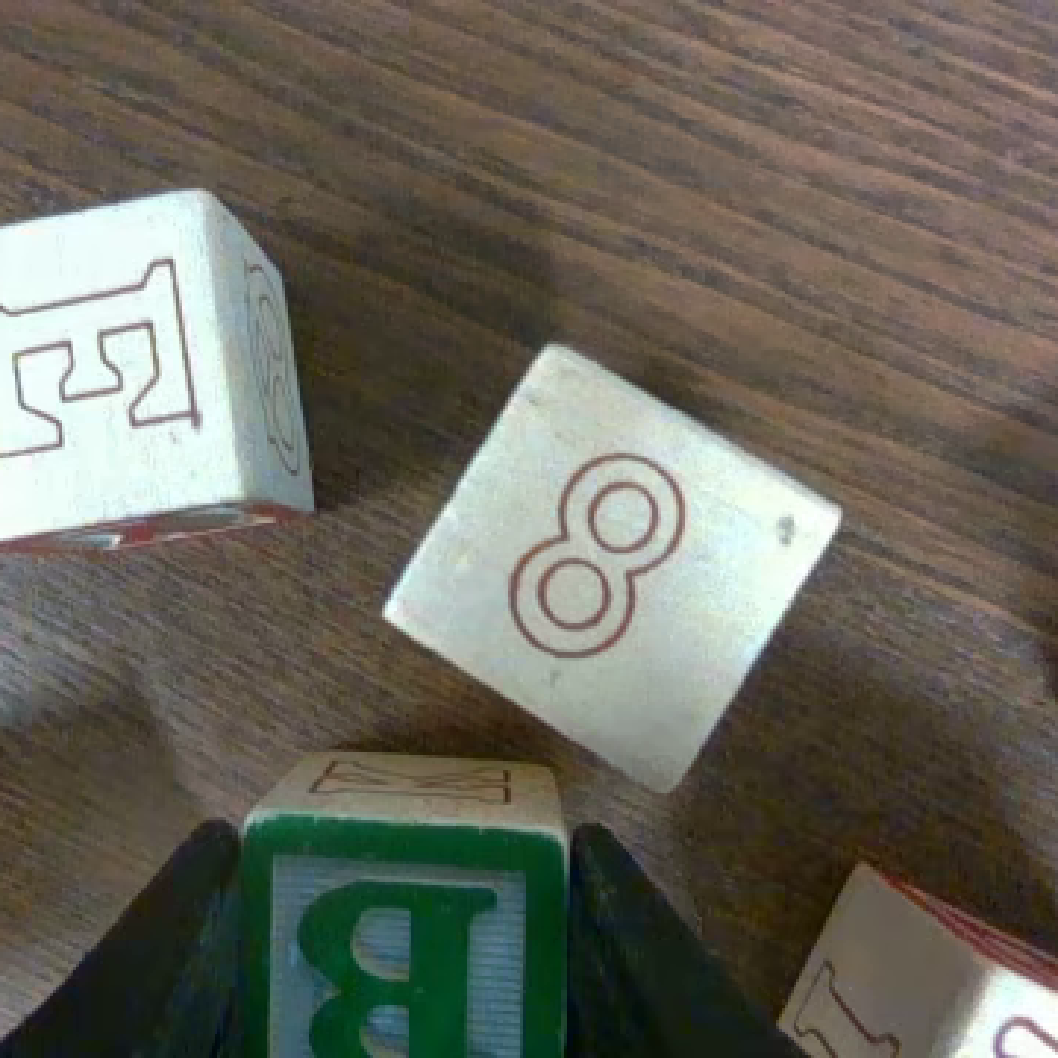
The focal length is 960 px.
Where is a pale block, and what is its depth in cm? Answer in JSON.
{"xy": [621, 548], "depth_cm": 8.5}
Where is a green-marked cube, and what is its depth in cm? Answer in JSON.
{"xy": [404, 847], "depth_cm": 8.4}
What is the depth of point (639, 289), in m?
0.12
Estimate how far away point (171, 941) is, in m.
0.07
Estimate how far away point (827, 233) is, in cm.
11.5
